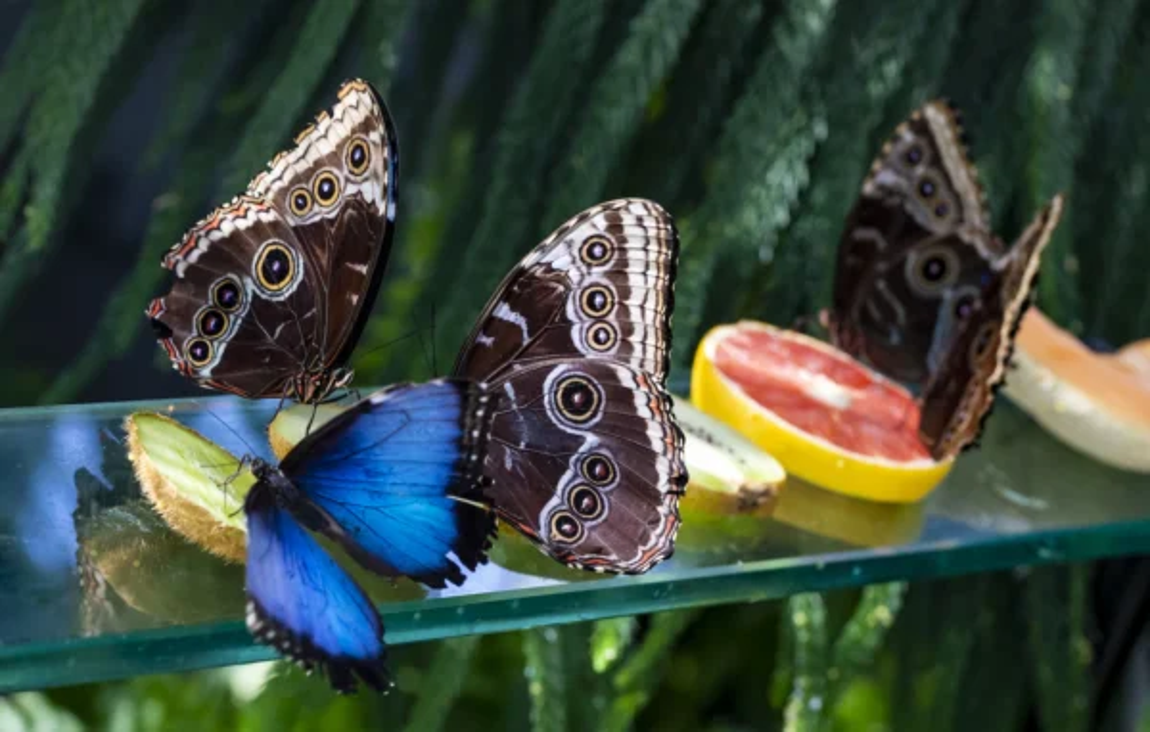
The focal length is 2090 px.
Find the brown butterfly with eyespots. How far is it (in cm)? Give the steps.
Pixel: (934, 278)
Edges: (922, 106), (949, 455)
Apparent span = sqrt((949 - 922)^2 + (455 - 106)^2) = 350 px
Real span ≈ 11.1 cm
Depth = focal length * real span / apparent span = 2090 * 11.1 / 350 = 66.3 cm
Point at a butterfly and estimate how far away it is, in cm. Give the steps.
Pixel: (587, 391)
Edges: (583, 568), (587, 211)
Apparent span = sqrt((587 - 583)^2 + (568 - 211)^2) = 357 px
Real span ≈ 8.9 cm
Depth = focal length * real span / apparent span = 2090 * 8.9 / 357 = 52.1 cm
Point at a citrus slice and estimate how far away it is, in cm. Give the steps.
Pixel: (815, 411)
Edges: (700, 345), (940, 481)
Apparent span = sqrt((940 - 700)^2 + (481 - 345)^2) = 276 px
Real span ≈ 8.2 cm
Depth = focal length * real span / apparent span = 2090 * 8.2 / 276 = 62.1 cm
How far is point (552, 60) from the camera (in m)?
0.62
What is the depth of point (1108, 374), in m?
0.66
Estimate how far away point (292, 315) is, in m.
0.53
